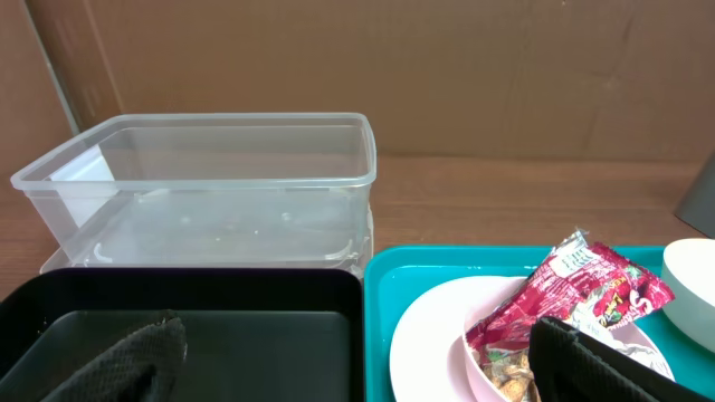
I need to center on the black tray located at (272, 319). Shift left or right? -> To reach the black tray located at (272, 319), the hand has to go left.
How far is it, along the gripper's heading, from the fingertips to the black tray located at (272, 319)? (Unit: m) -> The along-axis distance from the fingertips to the black tray located at (272, 319) works out to 0.159 m.
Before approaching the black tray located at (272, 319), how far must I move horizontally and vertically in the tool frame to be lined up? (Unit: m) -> In the gripper's own frame, pointing the fingers straight at the black tray located at (272, 319) calls for a shift of 0.073 m to the left and 0.151 m down.
